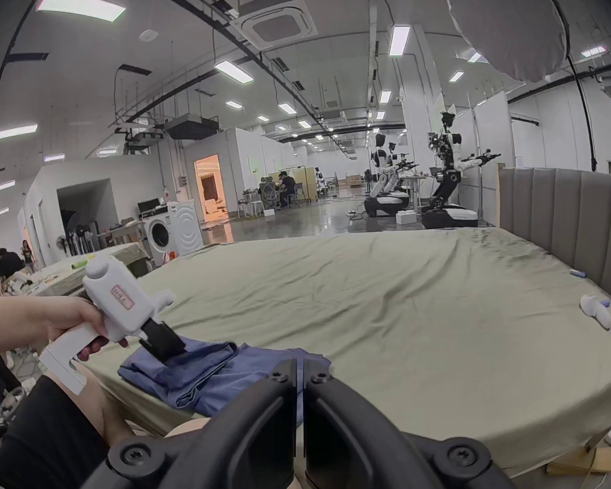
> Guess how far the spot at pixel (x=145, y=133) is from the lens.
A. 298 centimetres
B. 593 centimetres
B
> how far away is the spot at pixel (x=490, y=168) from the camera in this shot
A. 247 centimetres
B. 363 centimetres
A
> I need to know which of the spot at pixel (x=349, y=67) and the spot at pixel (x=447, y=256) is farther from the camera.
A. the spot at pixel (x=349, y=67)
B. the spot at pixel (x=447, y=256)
A
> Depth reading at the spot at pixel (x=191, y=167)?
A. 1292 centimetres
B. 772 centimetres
B
